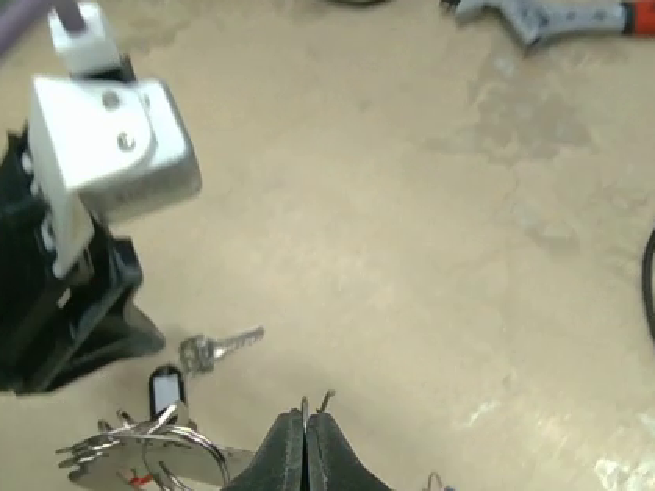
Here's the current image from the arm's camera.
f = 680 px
Measured point to point, the surface at (202, 39) and the surface at (28, 221) are 0.325 metres apart.
Between the surface at (341, 144) and the surface at (632, 397), the greater distance from the camera belongs to the surface at (341, 144).
The camera sees the surface at (202, 39) at a depth of 0.547 metres.
Seen from the camera, the surface at (293, 57) lies at a depth of 0.530 metres.
The camera is separated from the surface at (28, 221) by 0.260 metres.
The photo places the surface at (347, 435) at a depth of 0.379 metres.
